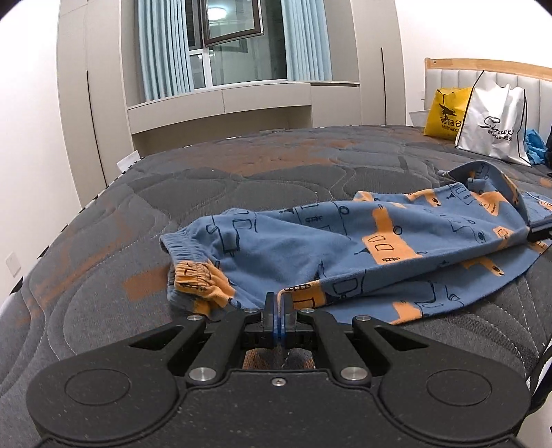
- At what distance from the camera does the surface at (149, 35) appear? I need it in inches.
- Around 58 inches
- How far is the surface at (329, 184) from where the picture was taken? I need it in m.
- Around 0.44 meters
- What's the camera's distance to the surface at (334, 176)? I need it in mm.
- Around 486 millimeters
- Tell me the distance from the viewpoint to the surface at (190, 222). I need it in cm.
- Around 35 centimeters
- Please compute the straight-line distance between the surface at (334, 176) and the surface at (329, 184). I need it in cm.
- Around 5 centimeters
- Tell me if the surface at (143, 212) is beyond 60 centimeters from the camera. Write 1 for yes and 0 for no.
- 0
